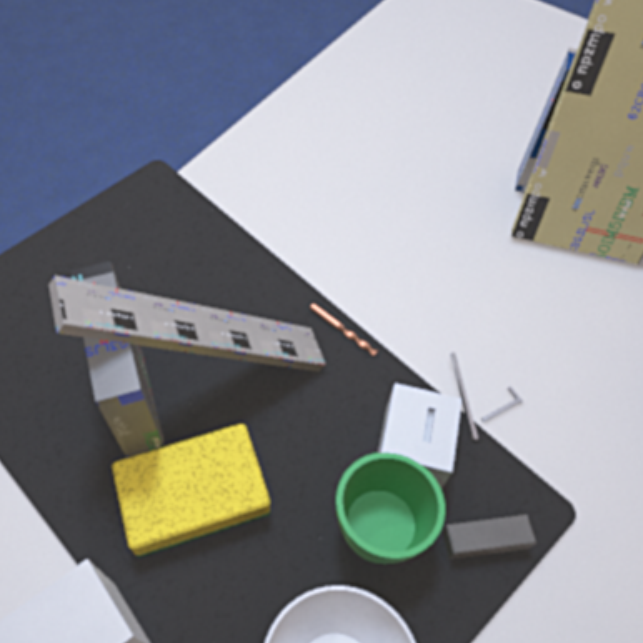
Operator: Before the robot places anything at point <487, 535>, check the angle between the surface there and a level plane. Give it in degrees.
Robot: 0
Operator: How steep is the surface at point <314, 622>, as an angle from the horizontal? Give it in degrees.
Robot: 58
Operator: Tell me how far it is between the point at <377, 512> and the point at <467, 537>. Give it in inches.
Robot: 3
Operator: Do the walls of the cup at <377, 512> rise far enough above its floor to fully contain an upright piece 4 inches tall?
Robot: no
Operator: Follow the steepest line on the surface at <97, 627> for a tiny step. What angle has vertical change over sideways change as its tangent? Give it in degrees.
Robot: 0
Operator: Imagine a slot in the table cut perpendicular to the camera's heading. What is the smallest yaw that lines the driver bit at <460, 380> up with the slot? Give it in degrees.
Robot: 83
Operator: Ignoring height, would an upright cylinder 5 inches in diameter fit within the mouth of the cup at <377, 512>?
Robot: no
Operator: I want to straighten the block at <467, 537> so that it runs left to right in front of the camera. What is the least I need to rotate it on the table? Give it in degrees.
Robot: 9
